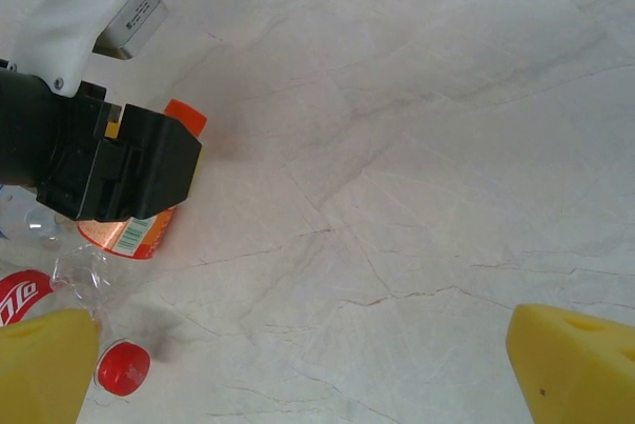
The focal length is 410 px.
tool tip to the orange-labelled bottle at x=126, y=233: 22 centimetres
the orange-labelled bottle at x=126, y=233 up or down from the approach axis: down
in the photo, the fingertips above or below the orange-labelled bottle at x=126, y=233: below
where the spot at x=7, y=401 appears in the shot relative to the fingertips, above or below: below
